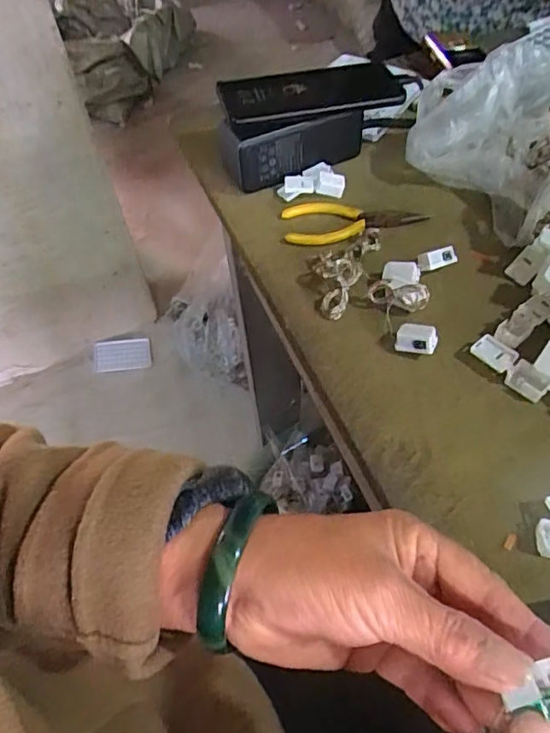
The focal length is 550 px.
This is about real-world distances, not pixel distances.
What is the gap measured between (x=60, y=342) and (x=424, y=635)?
3.963 feet

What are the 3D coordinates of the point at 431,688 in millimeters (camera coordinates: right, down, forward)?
(64, 131, 224)

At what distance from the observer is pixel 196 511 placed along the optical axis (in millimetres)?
239

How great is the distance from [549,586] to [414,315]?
7.80 inches

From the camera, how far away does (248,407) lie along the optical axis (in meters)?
1.184

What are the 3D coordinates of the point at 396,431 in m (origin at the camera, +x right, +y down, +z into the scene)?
(0.079, 0.042, 0.360)

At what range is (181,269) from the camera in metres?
1.562

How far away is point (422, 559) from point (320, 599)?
2.07 inches

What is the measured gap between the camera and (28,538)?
23.7 centimetres

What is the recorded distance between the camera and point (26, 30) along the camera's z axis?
773 millimetres

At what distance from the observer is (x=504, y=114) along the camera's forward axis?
481mm

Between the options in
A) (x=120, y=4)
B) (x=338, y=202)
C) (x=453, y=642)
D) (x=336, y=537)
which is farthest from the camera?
(x=120, y=4)

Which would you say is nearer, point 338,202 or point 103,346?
point 338,202

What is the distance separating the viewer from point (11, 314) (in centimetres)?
114.9

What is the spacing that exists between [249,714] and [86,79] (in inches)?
67.66

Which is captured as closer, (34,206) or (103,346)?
(34,206)

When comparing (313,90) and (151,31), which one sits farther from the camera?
(151,31)

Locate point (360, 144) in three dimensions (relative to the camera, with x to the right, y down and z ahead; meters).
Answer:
(0.083, -0.213, 0.531)

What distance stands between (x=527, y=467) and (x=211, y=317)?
877 mm

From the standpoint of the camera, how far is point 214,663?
15.62 inches

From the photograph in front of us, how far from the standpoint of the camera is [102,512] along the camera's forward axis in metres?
0.235

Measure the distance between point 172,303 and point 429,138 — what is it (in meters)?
0.929

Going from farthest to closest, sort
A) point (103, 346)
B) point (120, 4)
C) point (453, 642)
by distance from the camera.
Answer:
point (120, 4), point (103, 346), point (453, 642)
